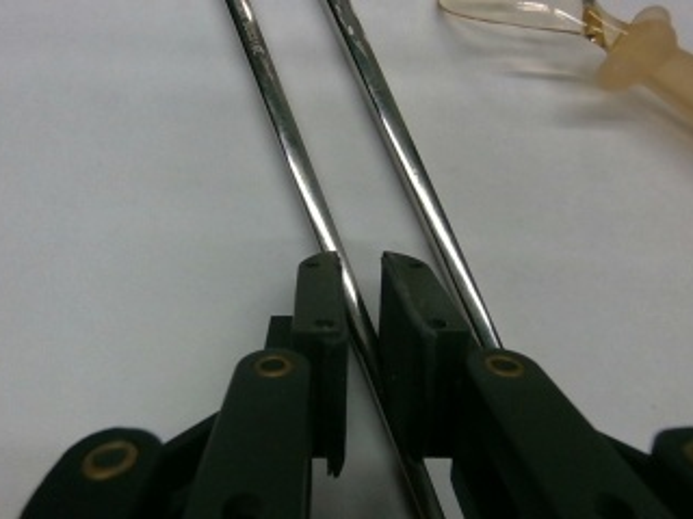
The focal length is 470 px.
**Question:** What's the camera's distance to the point at (x=338, y=481) (inches)? Digits only.
**Answer:** 3.9

**Question:** What's the z-distance of the point at (x=297, y=128) from the camera (inches)? Digits only.
**Answer:** 4.8

**Question:** Say which is more distant from the camera: the point at (x=477, y=377) or the point at (x=217, y=135).
**Answer:** point at (x=217, y=135)

**Question:** If you stretched a string from the point at (x=297, y=128) straight to the point at (x=338, y=481), how long would it be (inches)? Digits only.
**Answer:** 3.3

**Question:** Please tell me the depth of the point at (x=14, y=301) as seen from the camera. Report lengths in inches. Digits only.
**Answer:** 4.2

**Question:** In this picture, how far from the camera is the point at (x=195, y=174) (inches)? Digits only.
**Answer:** 4.6

**Question:** What's the depth of the point at (x=542, y=195) in this frame (inches)? Digits only.
**Answer:** 4.8

